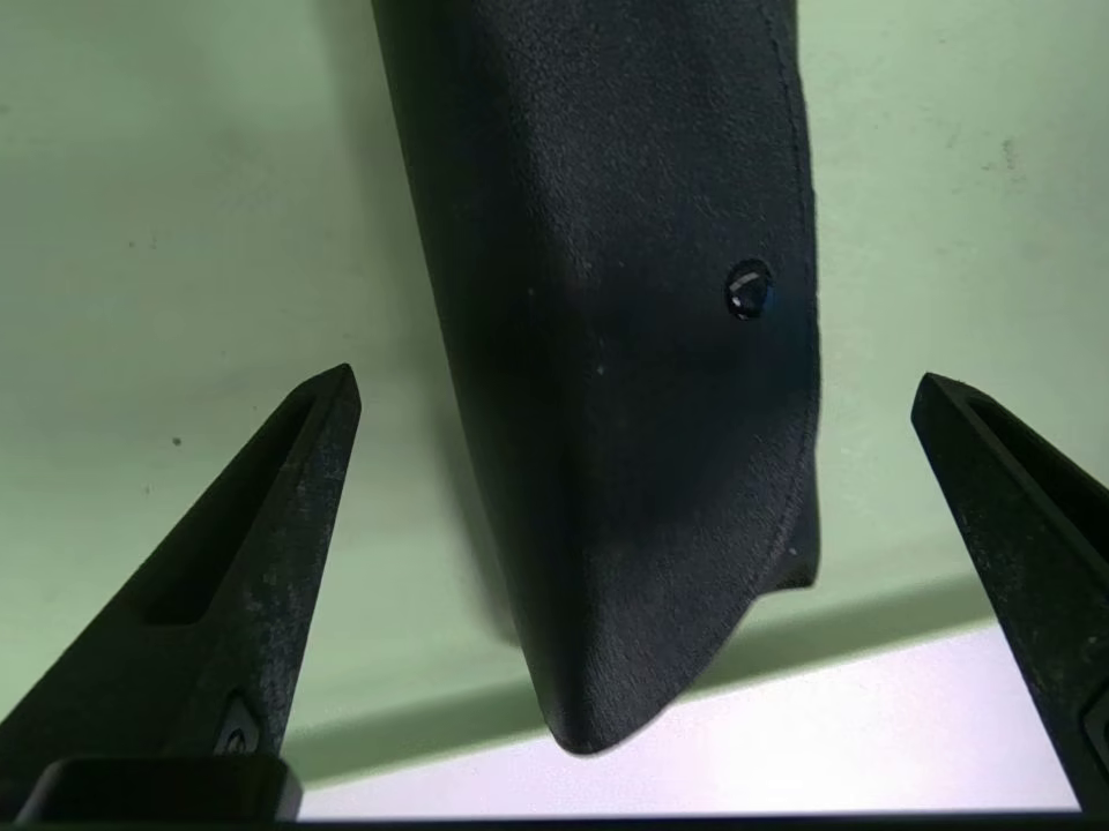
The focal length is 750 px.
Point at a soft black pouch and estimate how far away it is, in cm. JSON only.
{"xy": [605, 128], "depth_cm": 10.8}
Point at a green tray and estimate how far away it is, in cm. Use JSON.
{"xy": [133, 234], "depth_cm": 13.4}
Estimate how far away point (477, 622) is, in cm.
17.6
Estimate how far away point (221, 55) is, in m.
0.127
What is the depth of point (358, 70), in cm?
13.1
